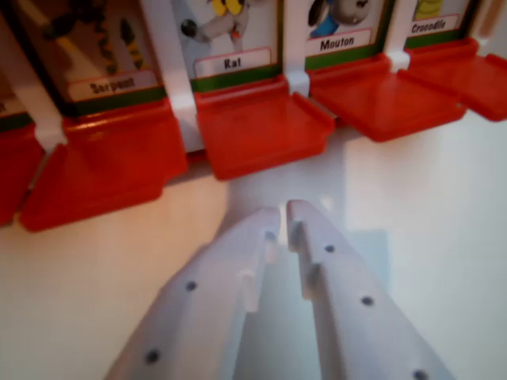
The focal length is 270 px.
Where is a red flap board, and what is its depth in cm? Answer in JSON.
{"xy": [257, 127], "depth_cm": 6.1}
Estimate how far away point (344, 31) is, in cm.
7.8
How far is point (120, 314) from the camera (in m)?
0.09
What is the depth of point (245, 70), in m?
0.08
